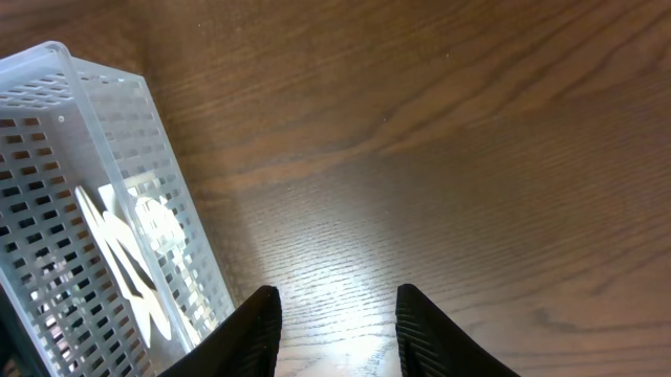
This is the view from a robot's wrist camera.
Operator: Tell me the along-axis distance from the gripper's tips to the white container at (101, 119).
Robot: 14.2 cm.
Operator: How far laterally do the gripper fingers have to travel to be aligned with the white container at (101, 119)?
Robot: 14.9 cm left.
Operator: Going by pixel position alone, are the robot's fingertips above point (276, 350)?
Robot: Yes.
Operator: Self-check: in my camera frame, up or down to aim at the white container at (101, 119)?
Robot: Up.
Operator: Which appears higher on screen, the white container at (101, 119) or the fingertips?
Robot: The white container at (101, 119).
